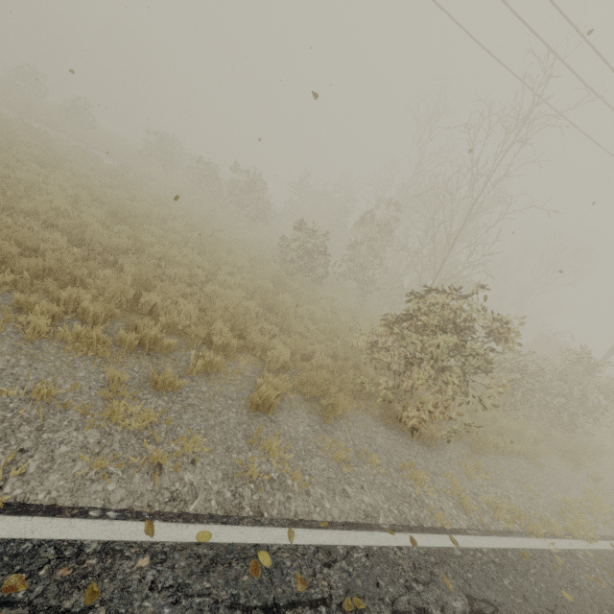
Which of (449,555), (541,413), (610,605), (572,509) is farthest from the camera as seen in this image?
(541,413)

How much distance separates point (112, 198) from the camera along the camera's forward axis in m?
10.5

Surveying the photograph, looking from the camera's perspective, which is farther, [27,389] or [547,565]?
[547,565]

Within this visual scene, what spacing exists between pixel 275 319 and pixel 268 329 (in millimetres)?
812

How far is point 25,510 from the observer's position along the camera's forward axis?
7.93 ft

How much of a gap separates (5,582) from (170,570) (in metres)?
1.03

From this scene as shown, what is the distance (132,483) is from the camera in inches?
120

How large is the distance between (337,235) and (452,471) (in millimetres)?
22829

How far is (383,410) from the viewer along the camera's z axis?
6.85 meters

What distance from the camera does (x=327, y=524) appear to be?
141 inches

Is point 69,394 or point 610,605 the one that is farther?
point 610,605

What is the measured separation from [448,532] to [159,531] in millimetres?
3893

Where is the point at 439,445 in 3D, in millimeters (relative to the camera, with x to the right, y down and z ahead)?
(2927, 3053, 6762)

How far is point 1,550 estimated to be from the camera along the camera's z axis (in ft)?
7.00

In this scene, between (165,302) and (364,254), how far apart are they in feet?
36.5

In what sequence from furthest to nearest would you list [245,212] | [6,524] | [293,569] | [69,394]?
[245,212], [69,394], [293,569], [6,524]

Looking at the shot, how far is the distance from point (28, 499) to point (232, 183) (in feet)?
66.7

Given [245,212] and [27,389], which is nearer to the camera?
[27,389]

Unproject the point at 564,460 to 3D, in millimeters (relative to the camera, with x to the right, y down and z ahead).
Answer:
(8056, 4816, 9602)

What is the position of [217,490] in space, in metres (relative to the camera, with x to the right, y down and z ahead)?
(-0.99, 2.04, 3.40)

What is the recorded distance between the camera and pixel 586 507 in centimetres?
724
